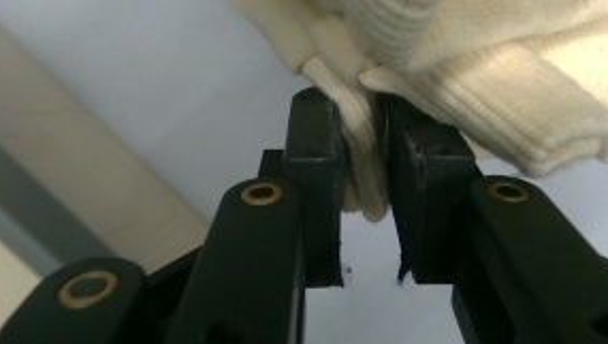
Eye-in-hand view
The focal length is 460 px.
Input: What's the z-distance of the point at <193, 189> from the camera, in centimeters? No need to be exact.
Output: 17 cm
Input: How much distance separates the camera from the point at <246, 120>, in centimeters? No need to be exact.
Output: 17 cm
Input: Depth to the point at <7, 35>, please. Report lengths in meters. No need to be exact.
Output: 0.16 m
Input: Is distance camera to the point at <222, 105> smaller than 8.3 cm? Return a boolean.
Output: false
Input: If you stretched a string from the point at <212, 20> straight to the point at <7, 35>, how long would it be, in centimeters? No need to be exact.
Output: 7 cm
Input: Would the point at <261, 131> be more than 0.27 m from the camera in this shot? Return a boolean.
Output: false
